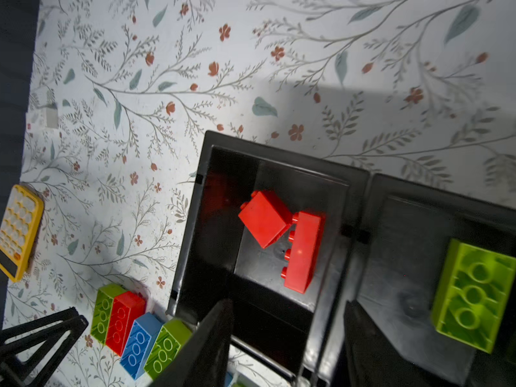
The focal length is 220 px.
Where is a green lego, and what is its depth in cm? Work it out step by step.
Pixel: (472, 295)
Edges: (457, 341), (485, 249)
Size in pixels = sqrt((485 - 457)^2 + (341 - 249)^2) = 96 px
True size: about 6.4 cm
Depth = focal length * true size / size in pixels = 220 * 6.4 / 96 = 14.7 cm
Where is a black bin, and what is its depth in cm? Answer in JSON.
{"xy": [208, 201], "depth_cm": 17.2}
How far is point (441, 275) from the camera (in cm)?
17.8
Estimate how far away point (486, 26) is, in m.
0.17
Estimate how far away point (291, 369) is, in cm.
16.9
